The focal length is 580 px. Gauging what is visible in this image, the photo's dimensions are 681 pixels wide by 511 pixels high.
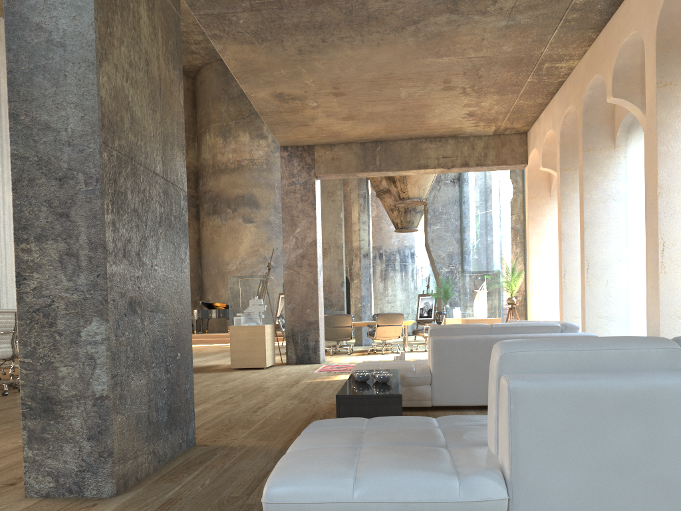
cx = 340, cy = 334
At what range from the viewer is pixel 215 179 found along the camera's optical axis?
80.0 ft

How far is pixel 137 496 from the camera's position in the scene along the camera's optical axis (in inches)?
107

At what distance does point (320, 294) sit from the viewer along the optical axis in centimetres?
1056

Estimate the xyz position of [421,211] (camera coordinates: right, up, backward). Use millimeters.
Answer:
(2673, 4045, -19178)

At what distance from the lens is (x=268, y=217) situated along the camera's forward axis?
24096mm

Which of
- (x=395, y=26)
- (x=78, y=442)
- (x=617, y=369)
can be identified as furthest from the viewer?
(x=395, y=26)

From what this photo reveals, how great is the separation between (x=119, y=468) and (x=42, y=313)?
0.81m

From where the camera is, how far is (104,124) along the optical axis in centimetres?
269

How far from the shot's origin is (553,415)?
5.19 ft

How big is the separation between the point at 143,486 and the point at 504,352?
1981 mm

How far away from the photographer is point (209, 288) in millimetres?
25004

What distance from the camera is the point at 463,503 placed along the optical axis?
5.23 feet

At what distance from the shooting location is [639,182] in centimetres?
2846

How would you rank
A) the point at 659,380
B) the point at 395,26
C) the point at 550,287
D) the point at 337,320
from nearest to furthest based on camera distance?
the point at 659,380, the point at 395,26, the point at 550,287, the point at 337,320

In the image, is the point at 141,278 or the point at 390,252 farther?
the point at 390,252

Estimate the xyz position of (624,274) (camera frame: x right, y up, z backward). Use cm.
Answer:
(345, 73, -712)

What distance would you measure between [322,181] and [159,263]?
1451 cm

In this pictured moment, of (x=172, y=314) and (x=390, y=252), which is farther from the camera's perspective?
(x=390, y=252)

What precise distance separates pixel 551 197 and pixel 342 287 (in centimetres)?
818

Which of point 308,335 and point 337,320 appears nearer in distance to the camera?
point 308,335

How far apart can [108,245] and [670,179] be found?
475 cm

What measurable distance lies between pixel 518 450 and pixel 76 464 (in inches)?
81.4

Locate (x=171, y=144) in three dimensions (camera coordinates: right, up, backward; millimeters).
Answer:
(-1017, 1145, -3526)
